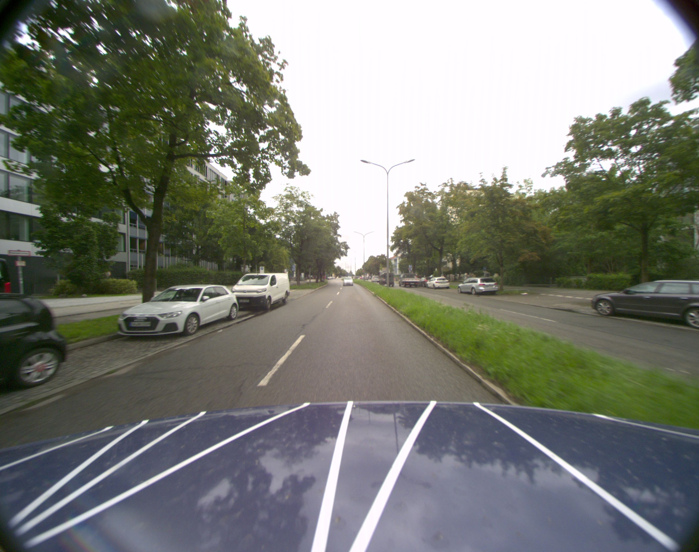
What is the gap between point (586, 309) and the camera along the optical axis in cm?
1188

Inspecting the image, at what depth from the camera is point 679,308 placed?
7.37 meters

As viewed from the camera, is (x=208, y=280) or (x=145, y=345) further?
(x=208, y=280)

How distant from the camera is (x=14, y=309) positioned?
3.61 m

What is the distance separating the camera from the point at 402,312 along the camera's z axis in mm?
9257

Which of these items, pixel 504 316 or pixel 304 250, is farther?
pixel 304 250

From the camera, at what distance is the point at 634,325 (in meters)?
8.30

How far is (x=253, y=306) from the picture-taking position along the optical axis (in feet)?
39.2

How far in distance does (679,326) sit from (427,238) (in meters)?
29.1

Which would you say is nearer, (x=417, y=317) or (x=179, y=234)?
(x=417, y=317)

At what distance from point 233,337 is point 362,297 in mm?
11813

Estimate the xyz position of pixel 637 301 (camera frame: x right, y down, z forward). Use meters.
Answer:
(9.96, 0.80, 8.52)

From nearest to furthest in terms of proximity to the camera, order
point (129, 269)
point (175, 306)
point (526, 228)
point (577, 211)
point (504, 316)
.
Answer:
1. point (175, 306)
2. point (504, 316)
3. point (577, 211)
4. point (526, 228)
5. point (129, 269)

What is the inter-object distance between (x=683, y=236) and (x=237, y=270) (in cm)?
5624

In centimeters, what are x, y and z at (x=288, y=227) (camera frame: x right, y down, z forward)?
(-800, -654, 3140)

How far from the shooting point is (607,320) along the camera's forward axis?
9.33m

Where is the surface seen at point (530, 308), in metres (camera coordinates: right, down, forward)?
(9.18, 1.52, 12.52)

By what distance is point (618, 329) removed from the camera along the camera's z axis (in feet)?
25.2

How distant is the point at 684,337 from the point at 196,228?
1484 inches

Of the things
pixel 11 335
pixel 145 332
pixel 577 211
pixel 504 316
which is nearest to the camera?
pixel 11 335

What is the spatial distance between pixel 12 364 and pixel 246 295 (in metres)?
8.59

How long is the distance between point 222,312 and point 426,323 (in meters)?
6.98

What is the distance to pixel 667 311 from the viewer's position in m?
7.73
